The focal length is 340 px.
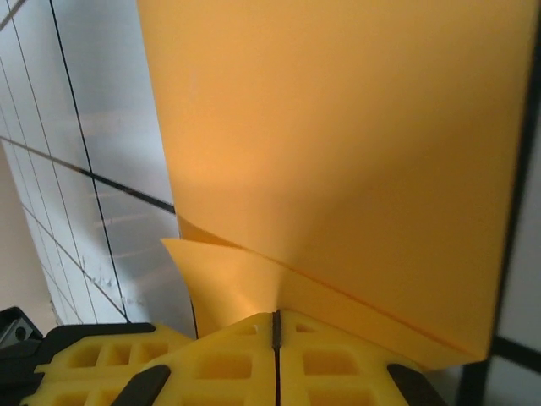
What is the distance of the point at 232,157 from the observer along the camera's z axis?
0.091m

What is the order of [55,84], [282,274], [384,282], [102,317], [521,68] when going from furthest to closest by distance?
[102,317] > [55,84] > [282,274] > [384,282] > [521,68]

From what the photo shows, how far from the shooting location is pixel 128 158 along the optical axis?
14.6 centimetres

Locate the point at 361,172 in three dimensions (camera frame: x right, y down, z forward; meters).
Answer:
(0.017, -0.007, 0.063)

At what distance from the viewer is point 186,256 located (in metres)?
0.126

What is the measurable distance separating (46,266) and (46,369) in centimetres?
47.0

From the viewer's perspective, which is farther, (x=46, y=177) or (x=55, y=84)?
(x=46, y=177)

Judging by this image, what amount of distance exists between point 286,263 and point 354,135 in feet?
0.127

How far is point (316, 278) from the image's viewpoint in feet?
0.262

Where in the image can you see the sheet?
(339, 153)

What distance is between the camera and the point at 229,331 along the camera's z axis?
0.257ft

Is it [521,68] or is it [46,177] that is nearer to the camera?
[521,68]

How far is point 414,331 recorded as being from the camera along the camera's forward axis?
0.209ft

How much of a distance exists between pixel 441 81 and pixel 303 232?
0.042 meters

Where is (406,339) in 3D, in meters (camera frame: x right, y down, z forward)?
(0.027, 0.026, 0.065)

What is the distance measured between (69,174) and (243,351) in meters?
0.220

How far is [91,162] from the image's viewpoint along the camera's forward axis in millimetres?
188

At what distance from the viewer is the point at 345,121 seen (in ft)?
0.207
